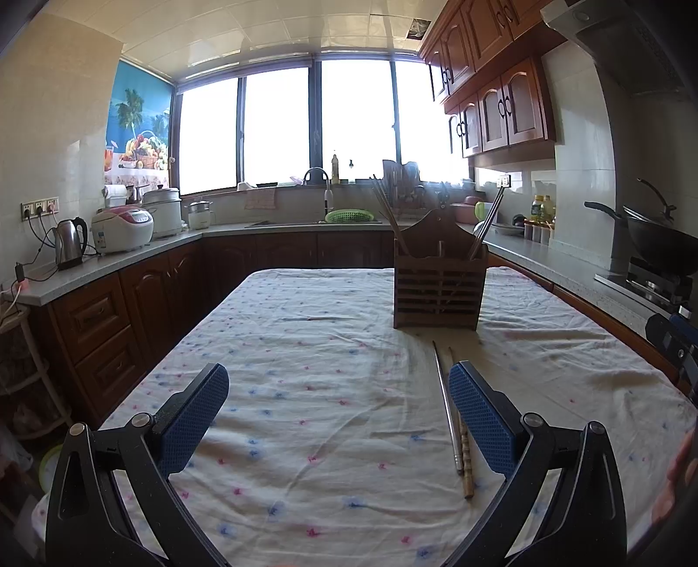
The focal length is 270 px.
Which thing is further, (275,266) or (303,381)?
(275,266)

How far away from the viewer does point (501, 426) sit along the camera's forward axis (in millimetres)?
61

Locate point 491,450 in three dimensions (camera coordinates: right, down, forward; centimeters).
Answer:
(5.0, 5.2, 6.3)

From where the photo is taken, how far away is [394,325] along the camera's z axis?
1.370 ft

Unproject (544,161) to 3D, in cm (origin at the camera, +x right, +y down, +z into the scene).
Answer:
(114.6, -68.9, 102.7)

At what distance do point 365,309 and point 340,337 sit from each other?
0.110m

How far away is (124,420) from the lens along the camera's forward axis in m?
0.197

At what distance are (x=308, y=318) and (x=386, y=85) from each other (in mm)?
2239

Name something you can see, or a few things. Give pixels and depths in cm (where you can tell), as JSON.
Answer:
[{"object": "green basket", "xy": [349, 215], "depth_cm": 152.2}, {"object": "wok", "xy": [658, 242]}, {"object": "bamboo chopstick", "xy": [463, 444], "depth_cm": 18.6}, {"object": "wooden slatted utensil holder", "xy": [438, 284], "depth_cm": 38.3}, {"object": "cloth-covered table", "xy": [305, 392], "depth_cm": 27.3}, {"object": "metal chopstick", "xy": [446, 405], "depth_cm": 23.9}]

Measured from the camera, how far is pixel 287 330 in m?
0.410

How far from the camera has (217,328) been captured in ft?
1.363

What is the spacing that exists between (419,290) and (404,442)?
9.48 inches

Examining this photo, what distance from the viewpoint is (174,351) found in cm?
34.5

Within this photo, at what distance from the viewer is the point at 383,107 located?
6.067ft

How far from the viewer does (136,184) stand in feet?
5.004

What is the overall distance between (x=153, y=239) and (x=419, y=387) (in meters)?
1.611

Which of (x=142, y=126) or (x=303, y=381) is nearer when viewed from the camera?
(x=303, y=381)

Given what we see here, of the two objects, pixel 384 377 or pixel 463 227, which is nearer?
pixel 384 377
